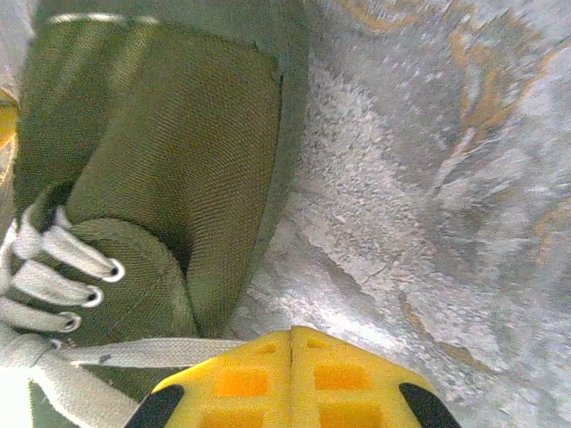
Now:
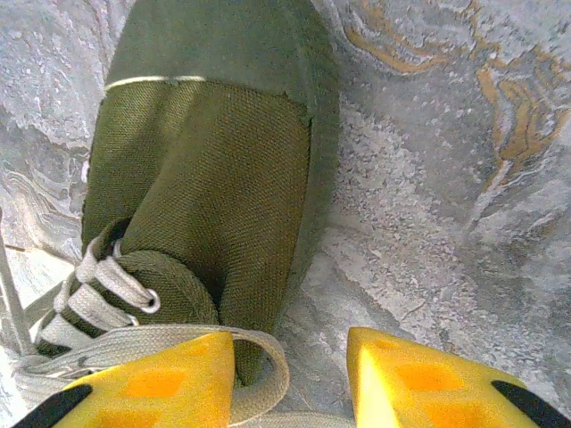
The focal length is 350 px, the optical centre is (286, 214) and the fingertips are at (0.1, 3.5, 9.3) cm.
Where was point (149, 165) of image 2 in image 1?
[94, 120]
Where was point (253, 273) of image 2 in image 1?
[220, 240]
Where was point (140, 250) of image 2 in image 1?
[95, 218]
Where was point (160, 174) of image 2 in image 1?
[109, 131]
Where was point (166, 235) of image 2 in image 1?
[125, 200]
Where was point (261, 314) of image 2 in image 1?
[227, 282]
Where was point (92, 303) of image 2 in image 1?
[45, 280]
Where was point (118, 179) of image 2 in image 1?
[56, 136]
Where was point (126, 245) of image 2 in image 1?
[74, 213]
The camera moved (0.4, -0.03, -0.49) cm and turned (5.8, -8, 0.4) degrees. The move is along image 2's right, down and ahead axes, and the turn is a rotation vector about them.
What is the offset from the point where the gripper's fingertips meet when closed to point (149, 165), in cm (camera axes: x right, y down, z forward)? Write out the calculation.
Same point in image 1: (94, 120)
Lens distortion: small
Without the rotation = (94, 120) rotated by (-5.8, 8, -0.4) degrees = (156, 163)
Parallax in x = 156 − 149 = 7 px, too small to triangulate
Depth by eye ≈ 11.7 cm
Right of the camera = (x − centre x) × depth ÷ focal length = (149 − 286) × 11.7 ÷ 350 = -4.6 cm
Down from the camera = (y − centre y) × depth ÷ focal length = (165 − 214) × 11.7 ÷ 350 = -1.6 cm
Offset = (right, down, depth) − fingertips = (-4.6, -1.6, 11.7) − (0.1, 3.5, 9.3) = (-4.7, -5.1, 2.4) cm
Between the fingers? no
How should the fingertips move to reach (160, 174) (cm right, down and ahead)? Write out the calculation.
Same point in image 1: (109, 131)
Lens distortion: small
Without the rotation = (109, 131) rotated by (-5.8, 8, -0.4) degrees = (169, 172)
Parallax in x = 169 − 160 = 9 px, too small to triangulate
Depth by eye ≈ 11.1 cm
Right of the camera = (x − centre x) × depth ÷ focal length = (160 − 286) × 11.1 ÷ 350 = -4.0 cm
Down from the camera = (y − centre y) × depth ÷ focal length = (174 − 214) × 11.1 ÷ 350 = -1.3 cm
Offset = (right, down, depth) − fingertips = (-4.0, -1.3, 11.1) − (0.1, 3.5, 9.3) = (-4.1, -4.8, 1.8) cm
Between the fingers? no
